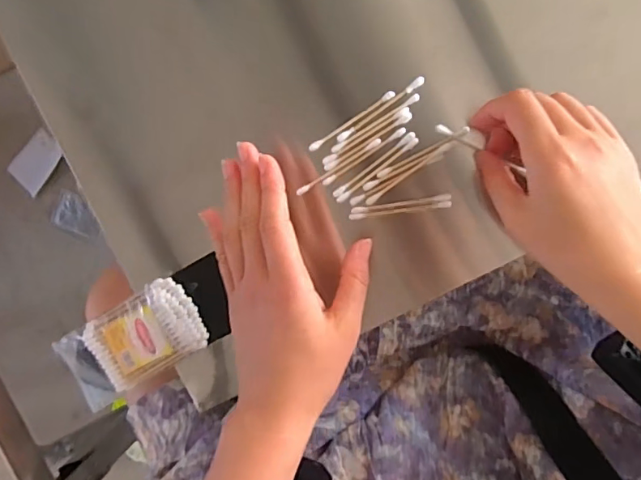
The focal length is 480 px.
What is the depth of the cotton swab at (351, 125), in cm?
34.2
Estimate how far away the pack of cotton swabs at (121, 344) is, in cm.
36.6
